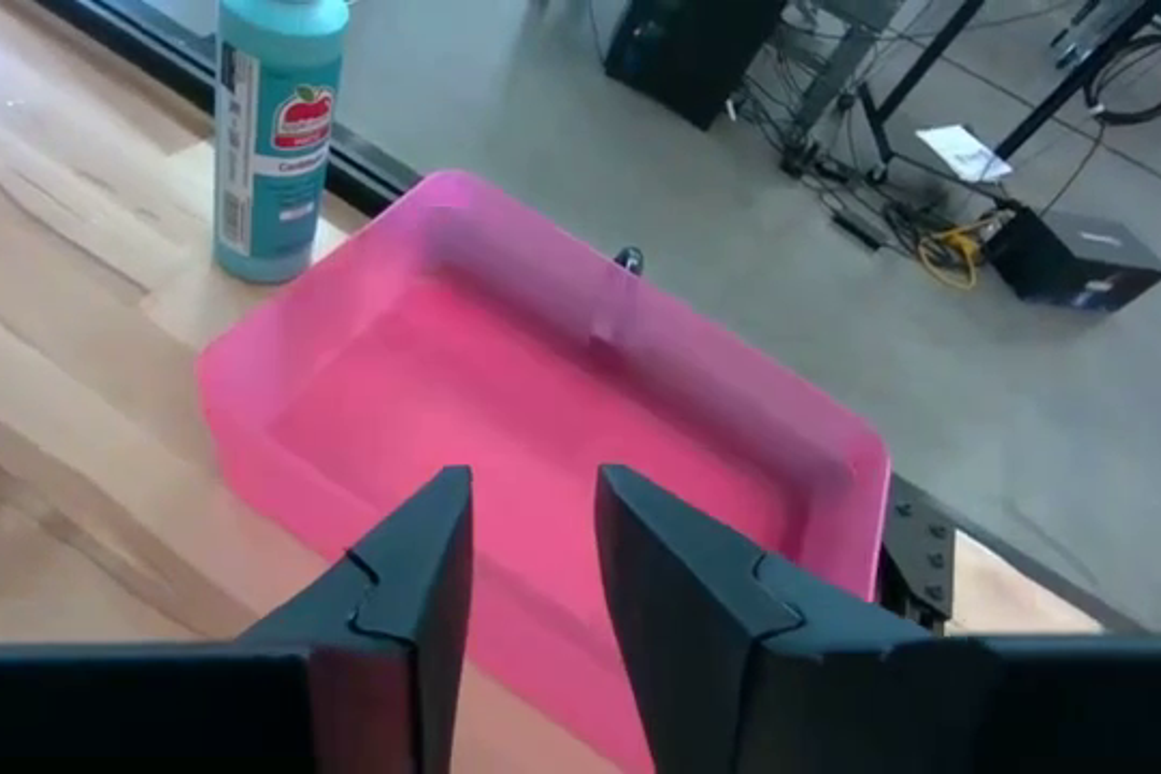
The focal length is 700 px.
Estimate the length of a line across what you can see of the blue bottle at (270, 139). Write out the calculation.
True size: about 4.7 cm
Edges: (216, 137), (327, 142)
Size in pixels = sqrt((327 - 216)^2 + (142 - 137)^2) = 111 px
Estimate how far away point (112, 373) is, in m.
0.30
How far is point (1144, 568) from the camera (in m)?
1.73
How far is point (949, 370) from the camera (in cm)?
203.2
